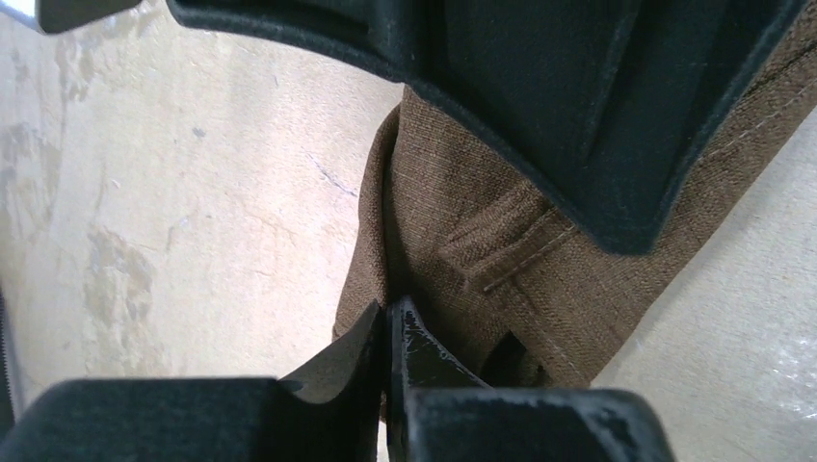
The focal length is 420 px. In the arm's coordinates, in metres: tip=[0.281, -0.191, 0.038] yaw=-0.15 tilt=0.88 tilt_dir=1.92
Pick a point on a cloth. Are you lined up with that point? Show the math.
Cloth: pixel (535, 302)
Where the gripper would land if it went straight down: (413, 296)
Error right in the picture ≈ 0.044 m
Error up in the picture ≈ 0.003 m
Picture right, in the arm's axes = (cos(yaw), sin(yaw)) = (cos(-0.15), sin(-0.15)) = (0.989, -0.149)
Picture up, in the arm's axes = (-sin(yaw), cos(yaw)) = (0.149, 0.989)
Move = error right × picture right + error up × picture up = 0.044 × (0.989, -0.149) + 0.003 × (0.149, 0.989) = (0.044, -0.004) m
Goal = tip + move = (0.281, -0.191) + (0.044, -0.004) = (0.325, -0.195) m
Length of the move = √(0.044² + (-0.004)²) = 0.044 m
Lined up (within 0.02 m)? 0.044 ≥ 0.02, so no
